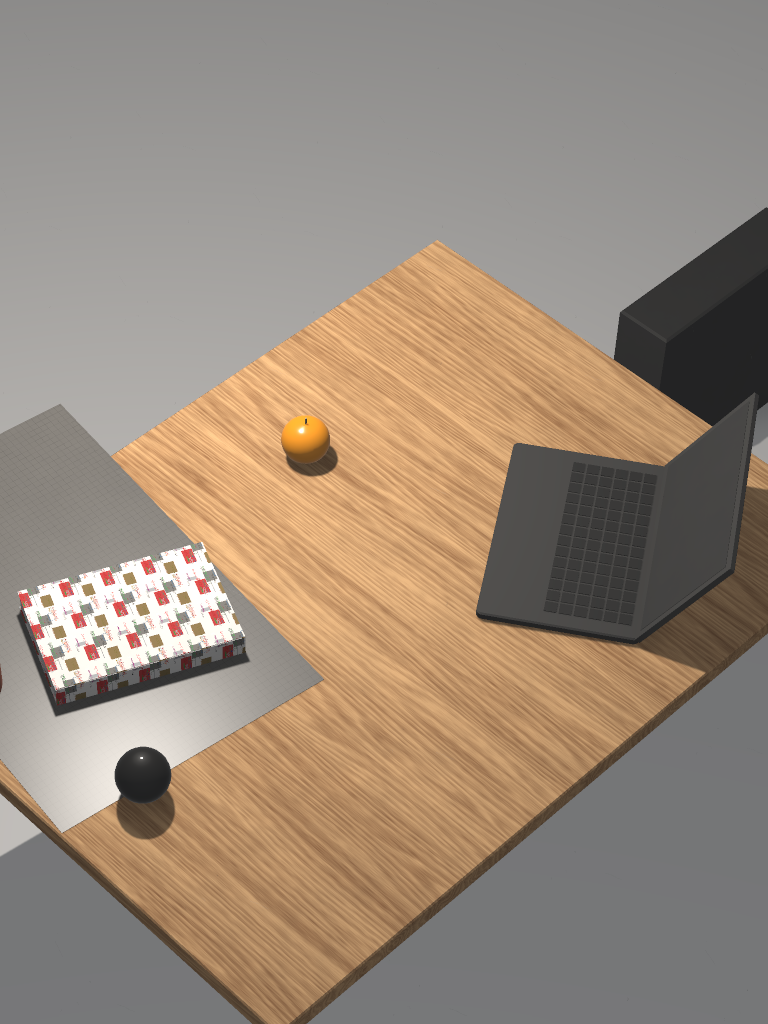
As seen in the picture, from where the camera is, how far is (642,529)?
3.359 metres

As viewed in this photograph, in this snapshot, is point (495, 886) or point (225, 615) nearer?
point (225, 615)

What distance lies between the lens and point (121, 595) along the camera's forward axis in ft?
10.614

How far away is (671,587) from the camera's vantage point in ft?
10.569

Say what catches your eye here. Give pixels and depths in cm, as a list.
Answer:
- ball (142, 775): 301.4 cm
- laptop (617, 534): 335.4 cm

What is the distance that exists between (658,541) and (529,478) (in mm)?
201

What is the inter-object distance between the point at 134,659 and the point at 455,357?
70.0 cm

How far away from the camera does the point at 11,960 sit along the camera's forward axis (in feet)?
12.896

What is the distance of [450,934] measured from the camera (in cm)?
398.4

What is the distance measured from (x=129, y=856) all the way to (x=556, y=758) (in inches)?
20.72

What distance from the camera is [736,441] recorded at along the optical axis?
3.279 m

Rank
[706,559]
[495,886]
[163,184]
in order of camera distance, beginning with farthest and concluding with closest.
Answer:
[163,184] → [495,886] → [706,559]

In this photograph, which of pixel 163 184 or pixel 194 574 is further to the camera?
pixel 163 184

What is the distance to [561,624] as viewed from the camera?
324.9cm

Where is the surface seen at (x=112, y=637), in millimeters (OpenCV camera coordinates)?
(-334, 154, 3189)

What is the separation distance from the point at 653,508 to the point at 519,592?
23.4 cm

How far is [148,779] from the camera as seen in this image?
9.892 feet

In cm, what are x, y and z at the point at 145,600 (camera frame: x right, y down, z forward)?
(-29.7, 11.0, 323.1)
